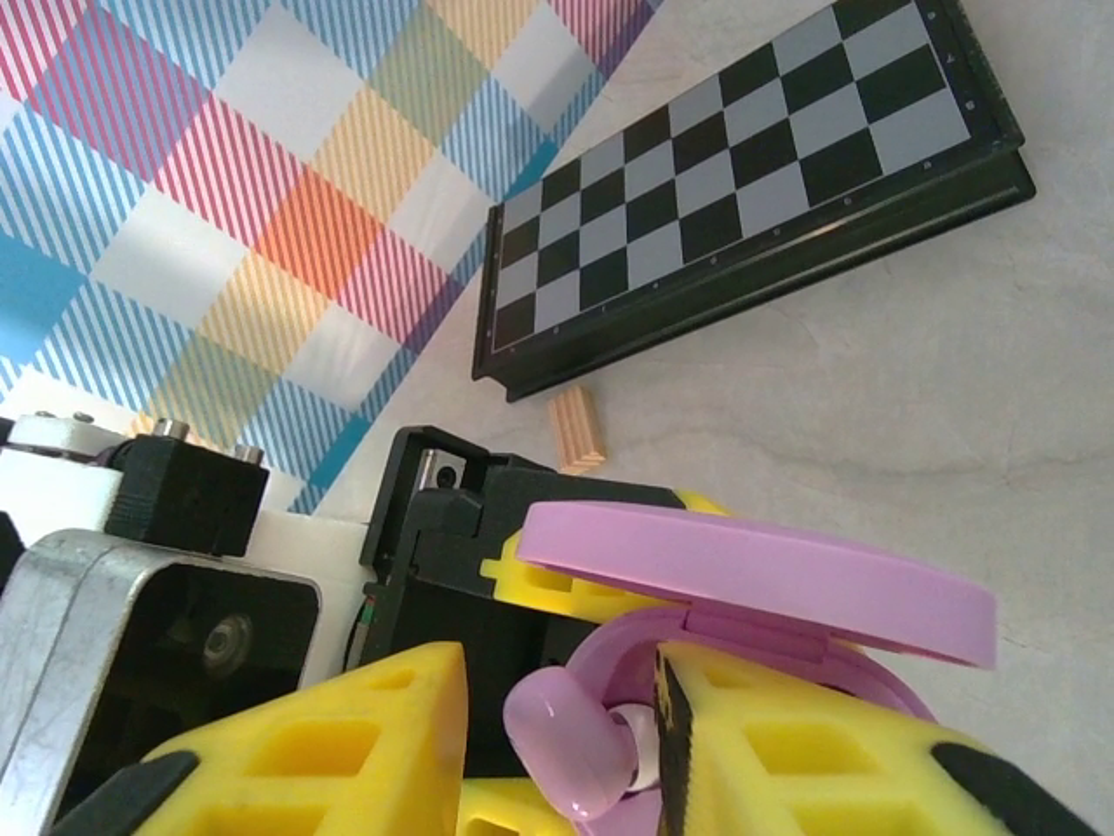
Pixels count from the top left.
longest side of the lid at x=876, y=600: 2.1 in
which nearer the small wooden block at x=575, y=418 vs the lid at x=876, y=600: the lid
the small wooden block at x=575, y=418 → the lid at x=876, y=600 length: 15.8 in
